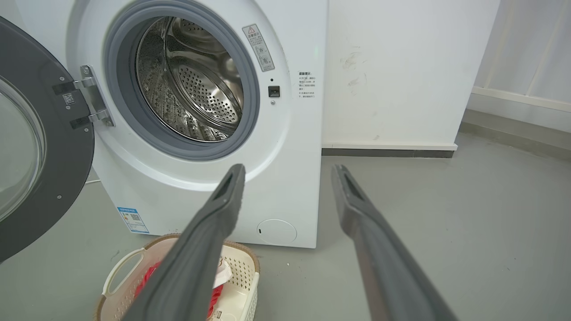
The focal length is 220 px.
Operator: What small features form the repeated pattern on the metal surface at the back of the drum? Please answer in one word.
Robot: Holes
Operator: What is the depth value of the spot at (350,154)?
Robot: 1113 mm
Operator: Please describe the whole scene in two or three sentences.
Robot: A white front-loading washing machine stands on a plain grey floor with its round door swung open to the left. A light-coloured basket holding red and white items sits in front of it, and pale walls are visible to the right. Two dark gripper fingers extend into the view from the bottom edge.
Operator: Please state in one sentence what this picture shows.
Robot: The picture shows an open front-loading washing machine with a laundry basket on the floor in front of it, seen from behind two gripper fingers.
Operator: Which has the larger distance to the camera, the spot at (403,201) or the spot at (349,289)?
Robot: the spot at (403,201)
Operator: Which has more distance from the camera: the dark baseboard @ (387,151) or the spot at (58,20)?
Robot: the dark baseboard @ (387,151)
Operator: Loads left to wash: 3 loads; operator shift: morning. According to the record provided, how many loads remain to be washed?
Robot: 3 loads
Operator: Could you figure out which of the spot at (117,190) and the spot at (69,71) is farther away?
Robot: the spot at (117,190)
